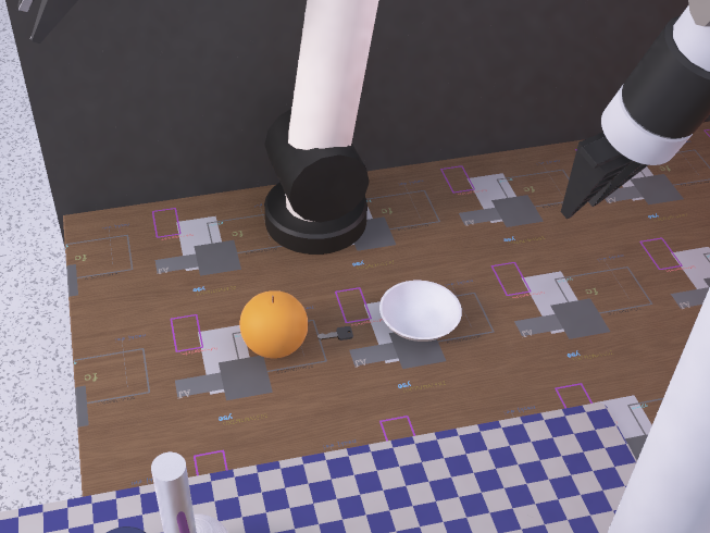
**Question:** what is distance of the key seen at <339, 333> to the camera
Give it in inches.
**Answer:** 46.0 in.

**Question:** What's the depth to the bowl seen at <420, 310>? Give it in inches.
**Answer:** 47.2 in.

**Question:** distance from camera to the spot at <184, 501>? Give it in inches.
**Answer:** 21.6 in.

**Question:** I'm trying to tell which is farther from the camera, the spot at <20, 354> or the spot at <338, 70>.
**Answer:** The spot at <20, 354>.

**Question:** how far is it the bowl seen at <420, 310> to the key seen at <339, 333>
Give it in inches.
**Answer:** 4.1 in.

